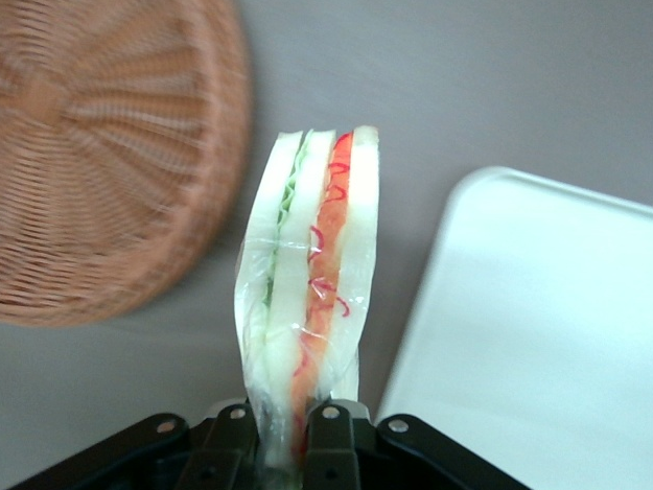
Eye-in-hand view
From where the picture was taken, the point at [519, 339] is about 0.31 m away.
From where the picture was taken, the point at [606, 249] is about 0.30 m away.
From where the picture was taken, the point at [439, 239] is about 0.30 m away.
